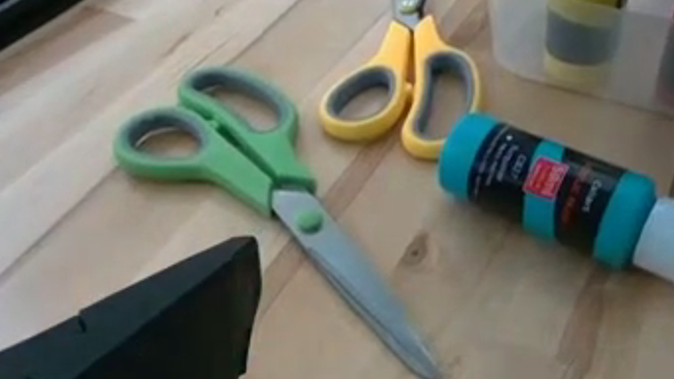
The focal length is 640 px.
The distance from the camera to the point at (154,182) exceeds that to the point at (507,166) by 6.8 centimetres.
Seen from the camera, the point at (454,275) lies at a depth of 23.8 centimetres.
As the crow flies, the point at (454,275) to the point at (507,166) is 4.5 centimetres.
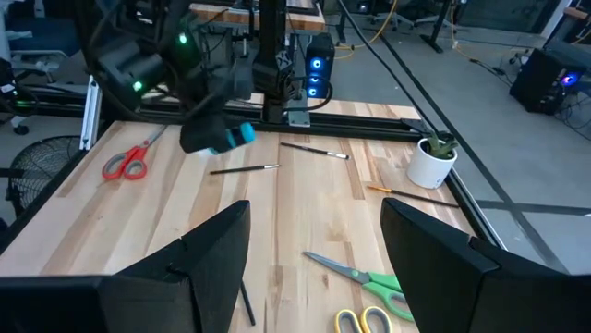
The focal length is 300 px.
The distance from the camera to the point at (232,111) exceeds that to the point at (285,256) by 27.3 centimetres.
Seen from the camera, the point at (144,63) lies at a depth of 33.6 centimetres.
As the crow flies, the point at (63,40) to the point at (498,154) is 309.0 centimetres.
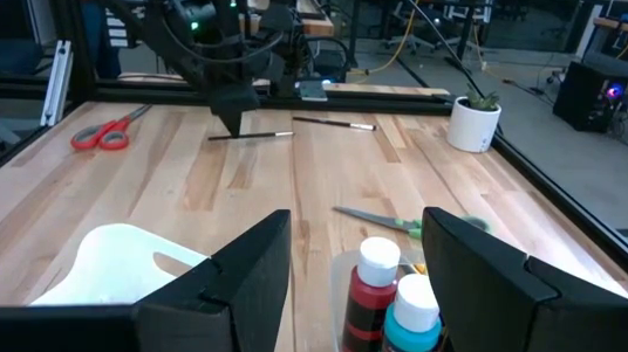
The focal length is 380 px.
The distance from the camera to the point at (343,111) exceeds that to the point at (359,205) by 26.8 centimetres.
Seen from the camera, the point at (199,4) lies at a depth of 43.6 centimetres.
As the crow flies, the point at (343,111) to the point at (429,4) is 402.6 centimetres.
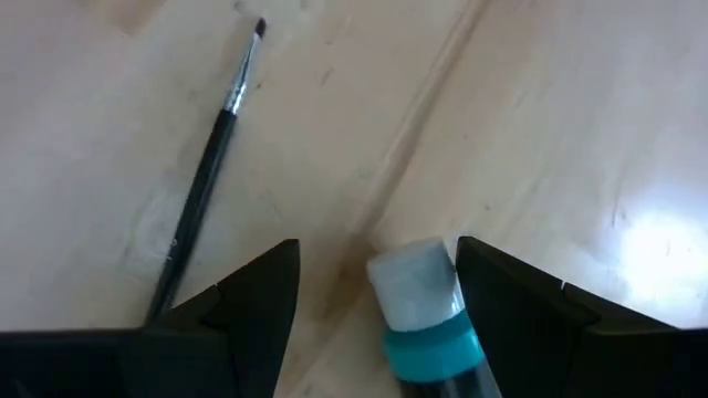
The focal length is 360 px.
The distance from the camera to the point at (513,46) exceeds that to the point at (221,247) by 4.4 centimetres.
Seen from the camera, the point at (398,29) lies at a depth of 14.5 centimetres.
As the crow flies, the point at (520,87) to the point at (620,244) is 8.4 centimetres.
